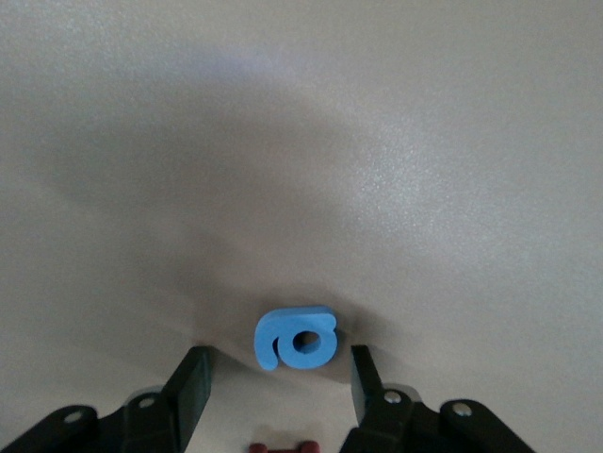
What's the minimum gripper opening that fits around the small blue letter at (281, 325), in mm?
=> roughly 32 mm
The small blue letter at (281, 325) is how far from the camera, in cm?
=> It's about 14.2 cm away.
